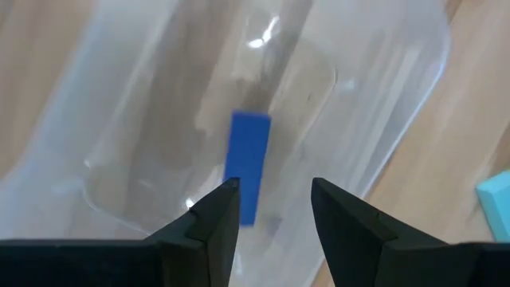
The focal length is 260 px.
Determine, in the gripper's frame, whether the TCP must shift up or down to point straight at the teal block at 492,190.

down

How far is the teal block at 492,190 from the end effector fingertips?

approx 8.0 inches

